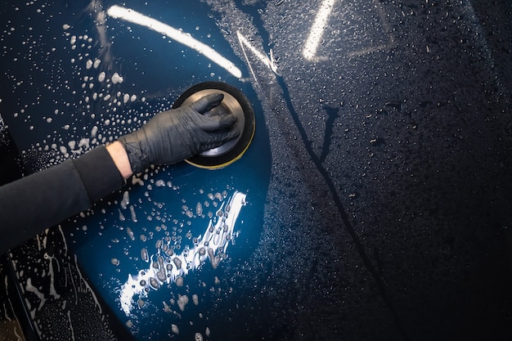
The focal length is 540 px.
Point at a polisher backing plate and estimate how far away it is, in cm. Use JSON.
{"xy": [226, 105], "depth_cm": 91.3}
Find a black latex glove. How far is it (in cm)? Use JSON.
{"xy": [179, 134], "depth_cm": 87.3}
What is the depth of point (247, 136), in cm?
90.1
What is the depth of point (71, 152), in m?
0.930
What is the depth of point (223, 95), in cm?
89.8
